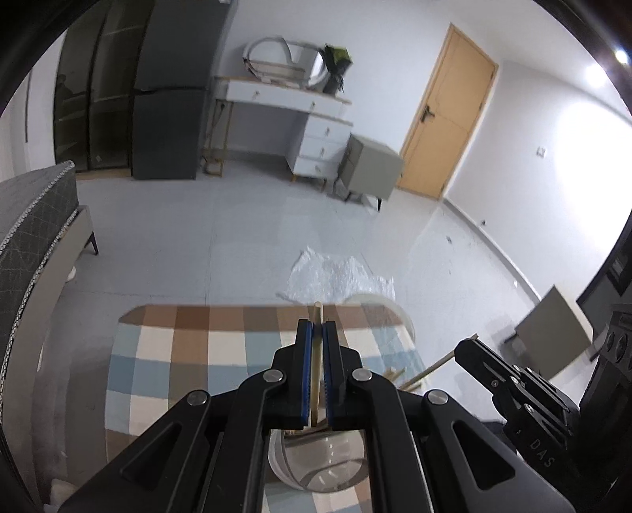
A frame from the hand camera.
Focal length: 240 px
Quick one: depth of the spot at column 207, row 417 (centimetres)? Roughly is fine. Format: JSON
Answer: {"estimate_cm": 6}
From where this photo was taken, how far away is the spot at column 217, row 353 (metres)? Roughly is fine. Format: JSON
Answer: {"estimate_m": 0.35}
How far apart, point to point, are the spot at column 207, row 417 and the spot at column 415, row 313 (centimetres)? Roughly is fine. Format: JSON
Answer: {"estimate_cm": 117}
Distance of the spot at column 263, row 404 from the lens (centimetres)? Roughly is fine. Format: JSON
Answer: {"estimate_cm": 7}
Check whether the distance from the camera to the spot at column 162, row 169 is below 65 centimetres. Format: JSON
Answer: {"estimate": false}
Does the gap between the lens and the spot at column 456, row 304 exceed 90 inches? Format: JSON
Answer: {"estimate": false}
